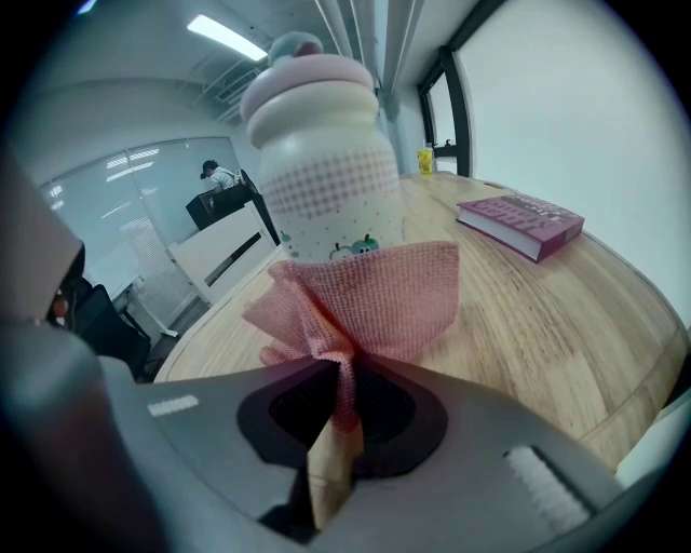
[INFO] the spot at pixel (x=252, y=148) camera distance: 269.1 cm
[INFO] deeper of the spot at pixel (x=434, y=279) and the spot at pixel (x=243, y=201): The spot at pixel (x=243, y=201)
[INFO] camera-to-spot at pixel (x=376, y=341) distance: 10.5 cm
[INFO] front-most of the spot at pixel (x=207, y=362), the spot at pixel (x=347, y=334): The spot at pixel (x=347, y=334)
